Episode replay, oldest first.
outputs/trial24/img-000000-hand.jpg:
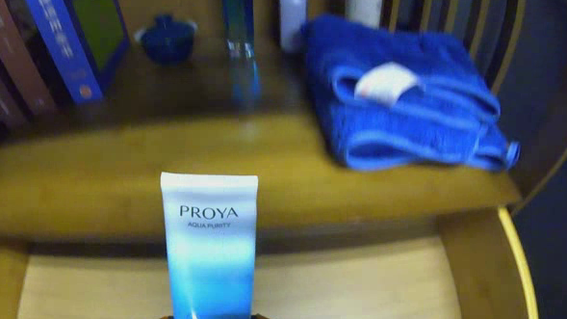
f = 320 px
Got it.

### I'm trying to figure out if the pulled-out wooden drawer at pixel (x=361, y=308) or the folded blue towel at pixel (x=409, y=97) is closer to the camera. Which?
folded blue towel

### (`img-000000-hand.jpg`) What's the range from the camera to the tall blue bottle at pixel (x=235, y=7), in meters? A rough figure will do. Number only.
0.32

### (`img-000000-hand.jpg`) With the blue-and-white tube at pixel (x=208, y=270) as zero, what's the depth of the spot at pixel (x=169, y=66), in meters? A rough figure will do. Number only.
0.24

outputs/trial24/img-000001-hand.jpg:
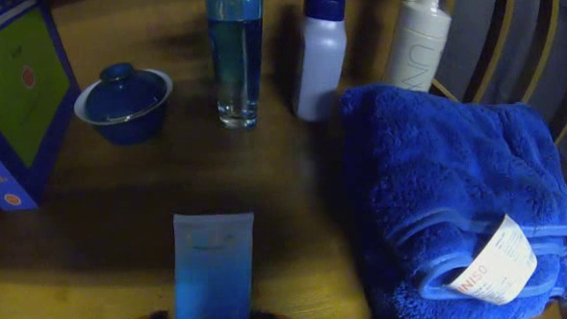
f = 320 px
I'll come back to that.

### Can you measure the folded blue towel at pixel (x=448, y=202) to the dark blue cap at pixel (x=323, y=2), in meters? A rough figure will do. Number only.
0.16

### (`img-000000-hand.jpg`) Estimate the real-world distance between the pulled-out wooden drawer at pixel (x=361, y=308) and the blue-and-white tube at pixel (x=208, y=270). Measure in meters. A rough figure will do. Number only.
0.22

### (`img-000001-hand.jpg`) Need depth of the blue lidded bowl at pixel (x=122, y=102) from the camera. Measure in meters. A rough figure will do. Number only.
0.19

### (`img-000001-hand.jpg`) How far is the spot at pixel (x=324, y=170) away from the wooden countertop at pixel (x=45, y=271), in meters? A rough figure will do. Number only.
0.21

